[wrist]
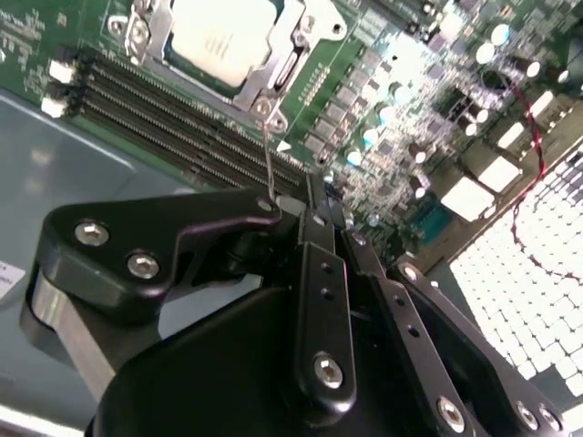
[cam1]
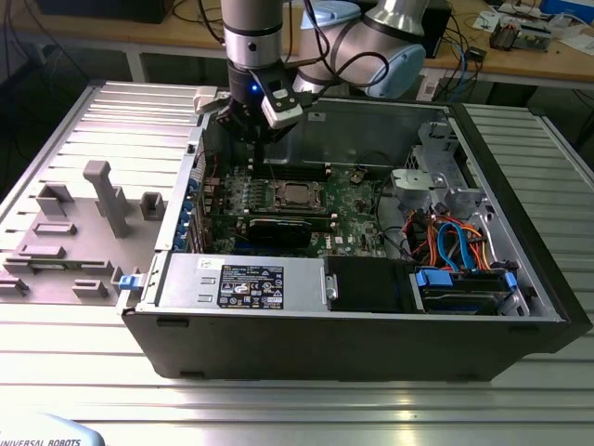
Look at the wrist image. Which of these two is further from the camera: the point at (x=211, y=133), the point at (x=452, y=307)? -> point at (x=211, y=133)
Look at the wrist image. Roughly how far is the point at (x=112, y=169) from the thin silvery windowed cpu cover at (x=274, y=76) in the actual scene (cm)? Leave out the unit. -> 10.3
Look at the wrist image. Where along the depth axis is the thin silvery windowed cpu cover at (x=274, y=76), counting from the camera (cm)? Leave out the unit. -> 18.2
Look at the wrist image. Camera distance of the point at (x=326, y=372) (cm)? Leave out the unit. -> 6.3
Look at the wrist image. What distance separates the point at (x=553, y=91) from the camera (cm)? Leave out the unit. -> 17.5
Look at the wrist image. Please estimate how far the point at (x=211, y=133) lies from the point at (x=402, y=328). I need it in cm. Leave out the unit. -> 15.8
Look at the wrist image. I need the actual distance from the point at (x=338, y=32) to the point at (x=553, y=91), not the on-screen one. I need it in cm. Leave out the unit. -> 11.0
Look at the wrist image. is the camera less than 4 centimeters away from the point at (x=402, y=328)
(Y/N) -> N.
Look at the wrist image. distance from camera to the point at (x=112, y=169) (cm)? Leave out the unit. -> 19.9
